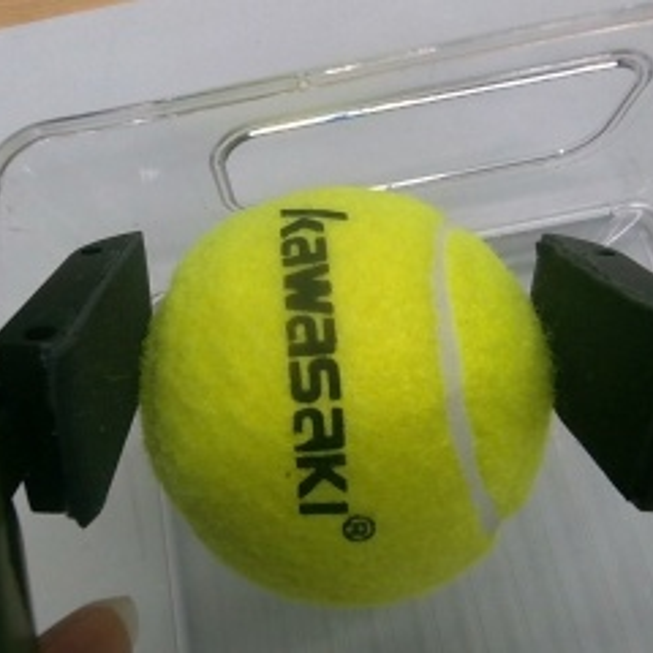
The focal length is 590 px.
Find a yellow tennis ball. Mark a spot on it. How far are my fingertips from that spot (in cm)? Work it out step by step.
Where the fingertips would meet: pixel (328, 301), depth ≈ 10.8 cm
Yellow tennis ball: pixel (344, 395), depth ≈ 6.3 cm
Forward = object depth - fingertip depth = 6.3 - 10.8 = -4.5 cm
Right of the fingertips ≈ 0.0 cm
Down from the fingertips ≈ 1.2 cm
Straight-line distance = √(forward² + right² + down²) = √((-4.5)² + 0.0² + 1.2²) = 4.7 cm
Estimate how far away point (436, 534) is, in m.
0.069
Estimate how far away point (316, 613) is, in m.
0.141
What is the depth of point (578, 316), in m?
0.094
